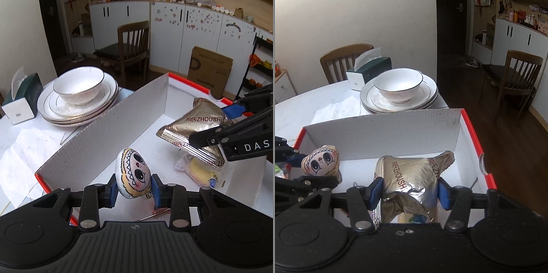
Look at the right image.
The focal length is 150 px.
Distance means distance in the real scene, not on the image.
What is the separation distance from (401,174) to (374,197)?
0.037 meters

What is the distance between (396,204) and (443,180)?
44 mm

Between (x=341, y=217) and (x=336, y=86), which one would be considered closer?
(x=341, y=217)

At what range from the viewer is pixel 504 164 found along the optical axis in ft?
3.554

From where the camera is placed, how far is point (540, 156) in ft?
3.575

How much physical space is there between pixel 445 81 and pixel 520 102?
1.002m

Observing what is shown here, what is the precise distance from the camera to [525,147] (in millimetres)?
1175

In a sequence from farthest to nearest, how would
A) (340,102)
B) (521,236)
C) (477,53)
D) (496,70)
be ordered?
(477,53) > (496,70) > (340,102) > (521,236)

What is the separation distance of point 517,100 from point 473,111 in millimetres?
612

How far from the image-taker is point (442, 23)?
2.179 metres

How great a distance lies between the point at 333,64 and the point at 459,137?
1182 mm

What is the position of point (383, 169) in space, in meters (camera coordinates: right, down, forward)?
(-0.026, 0.031, 0.141)

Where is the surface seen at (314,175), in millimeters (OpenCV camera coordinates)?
(-115, 46, 156)

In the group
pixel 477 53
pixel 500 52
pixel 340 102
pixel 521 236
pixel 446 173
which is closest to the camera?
pixel 521 236

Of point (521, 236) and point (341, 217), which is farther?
point (341, 217)

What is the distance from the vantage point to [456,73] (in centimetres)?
214.4

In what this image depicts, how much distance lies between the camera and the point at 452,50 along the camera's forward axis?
259.4 centimetres

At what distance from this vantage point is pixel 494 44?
1817mm

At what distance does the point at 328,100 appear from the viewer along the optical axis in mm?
481

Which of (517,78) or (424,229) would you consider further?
(517,78)

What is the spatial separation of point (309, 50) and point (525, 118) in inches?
86.65

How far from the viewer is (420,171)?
0.129 metres

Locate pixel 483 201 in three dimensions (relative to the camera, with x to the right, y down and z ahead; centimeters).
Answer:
(4.3, 3.8, 8.1)
